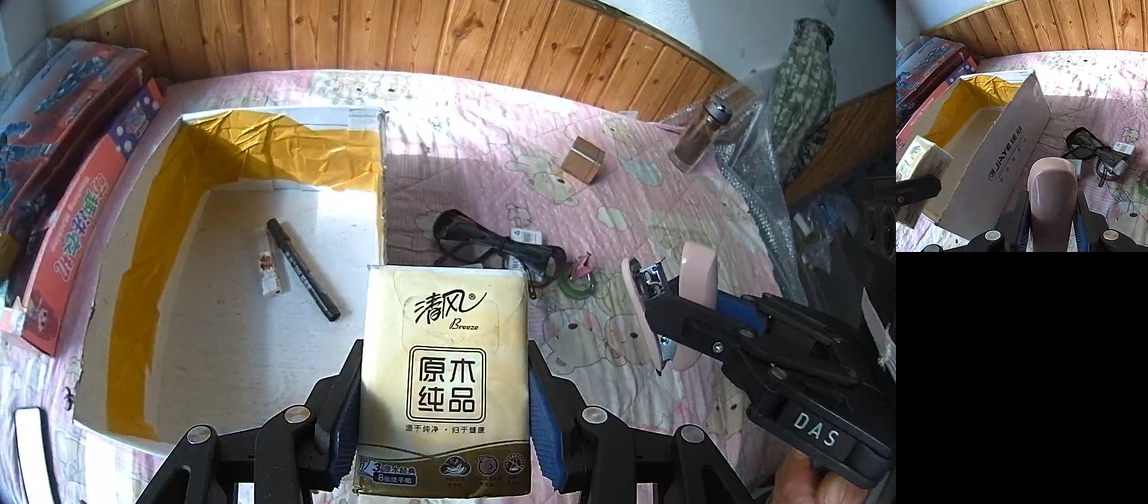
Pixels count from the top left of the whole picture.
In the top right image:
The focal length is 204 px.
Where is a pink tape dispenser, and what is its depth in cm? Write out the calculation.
Location: (1051, 204)
Edges: (1030, 209), (1075, 206)
Apparent span = √((1075 − 1030)² + (209 − 206)²) = 45 px
Actual span ≈ 2.3 cm
Depth = focal length × actual span / apparent span = 204 × 2.3 / 45 = 10.4 cm
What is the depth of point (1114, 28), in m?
0.52
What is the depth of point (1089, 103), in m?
0.44
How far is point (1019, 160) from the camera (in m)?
0.35
